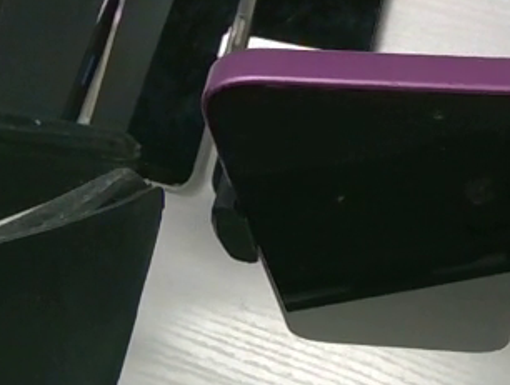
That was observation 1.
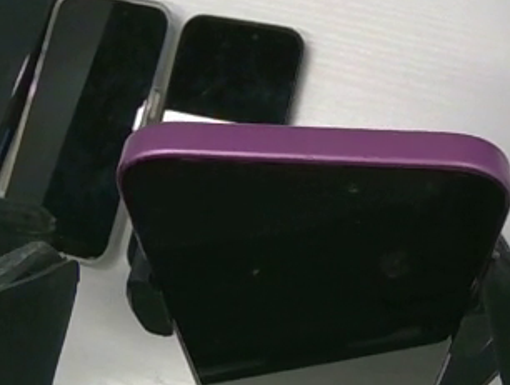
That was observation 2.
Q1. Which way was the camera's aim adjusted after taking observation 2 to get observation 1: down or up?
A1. down

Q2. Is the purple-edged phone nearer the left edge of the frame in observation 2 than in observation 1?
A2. yes

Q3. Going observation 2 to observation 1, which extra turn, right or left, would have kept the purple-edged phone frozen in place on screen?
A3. right

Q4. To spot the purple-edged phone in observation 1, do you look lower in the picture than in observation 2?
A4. no

